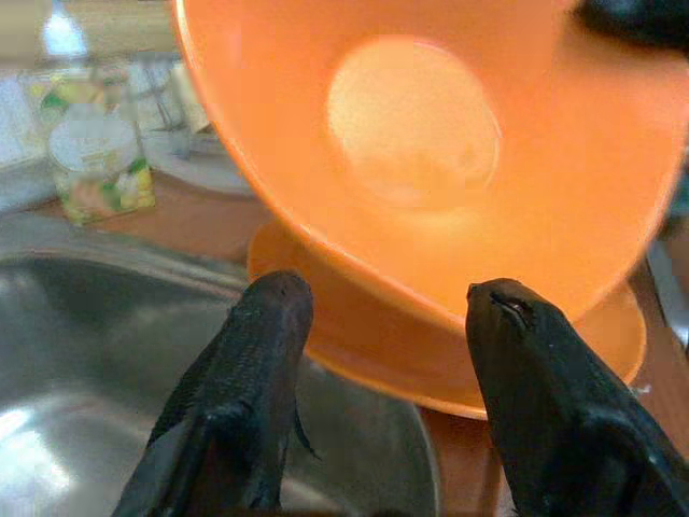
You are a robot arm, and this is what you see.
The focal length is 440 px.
The distance between the camera and the point at column 179, row 163 comes out to 17.7 inches.
The real-world distance between the point at column 4, row 197 and the raised bowl @ column 431, row 140 is approximately 15.1 inches.
The vector from the point at column 580, row 449 to the point at column 179, row 163 has a length of 18.1 inches.
In this photo, of the point at column 284, row 321 and the raised bowl @ column 431, row 140, the one closer to the camera is the point at column 284, row 321.
From the viewpoint of this photo, the point at column 300, row 147 is 6.6 inches away.
